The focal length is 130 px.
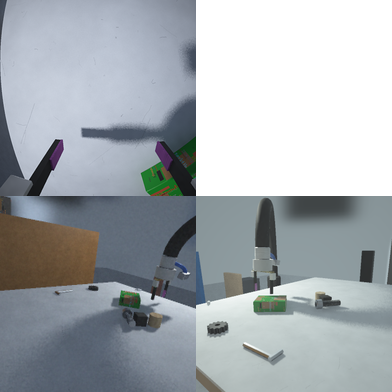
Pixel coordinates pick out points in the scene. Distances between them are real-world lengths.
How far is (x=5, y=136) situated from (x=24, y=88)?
1.235m

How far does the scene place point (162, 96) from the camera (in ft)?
0.414

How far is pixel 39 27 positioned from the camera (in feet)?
0.378

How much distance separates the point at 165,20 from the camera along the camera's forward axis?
0.107 meters

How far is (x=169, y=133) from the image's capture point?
13.6 centimetres

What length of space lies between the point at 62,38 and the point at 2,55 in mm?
82

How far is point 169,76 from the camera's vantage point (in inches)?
4.76

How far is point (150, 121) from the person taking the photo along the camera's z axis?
0.133 m

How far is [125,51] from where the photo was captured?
118 millimetres

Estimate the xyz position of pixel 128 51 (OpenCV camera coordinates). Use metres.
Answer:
(0.029, -0.044, 0.118)

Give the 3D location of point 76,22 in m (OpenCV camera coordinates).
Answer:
(-0.022, -0.075, 0.113)

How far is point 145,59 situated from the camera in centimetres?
11.9

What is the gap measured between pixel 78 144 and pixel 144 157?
0.083 metres

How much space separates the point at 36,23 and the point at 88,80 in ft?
0.279

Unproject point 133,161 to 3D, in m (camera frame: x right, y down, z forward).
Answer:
(0.044, 0.079, 0.147)

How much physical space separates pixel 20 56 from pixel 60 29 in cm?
5.4

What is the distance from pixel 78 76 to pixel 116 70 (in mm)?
37

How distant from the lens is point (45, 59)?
0.123m
